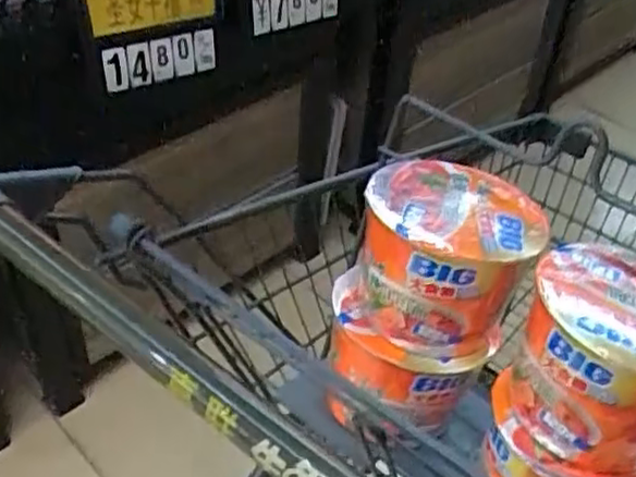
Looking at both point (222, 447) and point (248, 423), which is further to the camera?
point (222, 447)

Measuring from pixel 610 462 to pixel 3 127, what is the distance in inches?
34.66

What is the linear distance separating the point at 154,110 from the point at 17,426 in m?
0.70

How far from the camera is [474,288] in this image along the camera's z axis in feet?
1.82

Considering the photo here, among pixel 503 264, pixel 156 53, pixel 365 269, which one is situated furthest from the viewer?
pixel 156 53

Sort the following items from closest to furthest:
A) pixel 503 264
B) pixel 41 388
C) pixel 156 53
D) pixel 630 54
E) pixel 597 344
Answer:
1. pixel 597 344
2. pixel 503 264
3. pixel 156 53
4. pixel 41 388
5. pixel 630 54

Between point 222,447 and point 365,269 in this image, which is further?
point 222,447

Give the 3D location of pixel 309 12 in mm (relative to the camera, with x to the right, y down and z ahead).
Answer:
(-13, -371, 1240)

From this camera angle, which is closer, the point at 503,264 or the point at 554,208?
the point at 503,264

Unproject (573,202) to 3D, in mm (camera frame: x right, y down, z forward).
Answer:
(373, -53, 1097)

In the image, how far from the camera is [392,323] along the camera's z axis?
599mm

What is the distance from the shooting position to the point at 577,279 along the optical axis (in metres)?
0.54

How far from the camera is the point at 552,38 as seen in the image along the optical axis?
6.810ft

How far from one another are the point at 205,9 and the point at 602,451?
810 mm

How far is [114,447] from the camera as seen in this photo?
1.55m

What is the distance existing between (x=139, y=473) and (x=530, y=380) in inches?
46.64

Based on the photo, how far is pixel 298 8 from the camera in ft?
3.97

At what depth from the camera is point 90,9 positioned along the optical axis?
0.95 meters

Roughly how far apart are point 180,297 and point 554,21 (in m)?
1.74

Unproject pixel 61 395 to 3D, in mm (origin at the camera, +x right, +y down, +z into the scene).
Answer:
(-485, 298, 1435)

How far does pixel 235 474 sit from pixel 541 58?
1417 millimetres

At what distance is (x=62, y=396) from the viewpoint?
1.43 m

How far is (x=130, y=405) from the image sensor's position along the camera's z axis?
5.026ft
